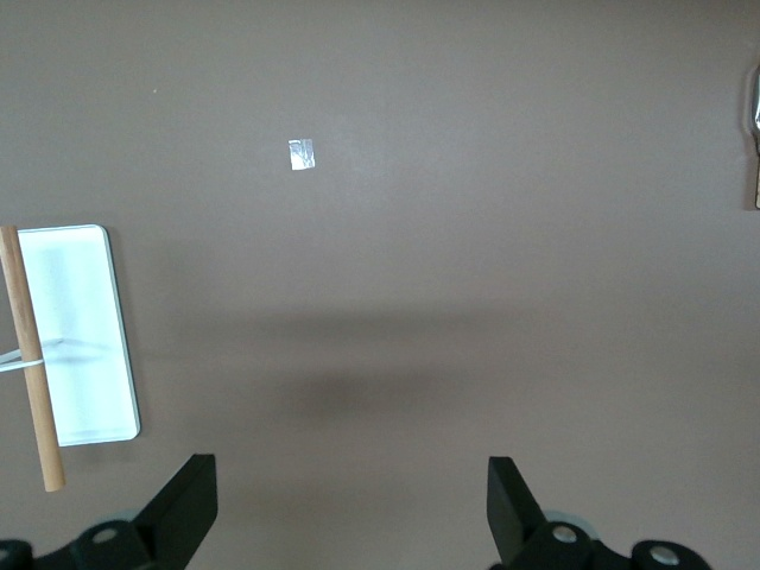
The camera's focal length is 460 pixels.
What move in the plane normal to the approach direction makes the tool tip face the thin wooden stick @ (12,258) head-on? (in centimeters) Answer: 30.4 centimetres left and 6.9 centimetres up
Along the line the hand is pointing, how far ahead of the fingertips does the thin wooden stick @ (12,258) lie? (in centimeters) Answer: 22.8 centimetres
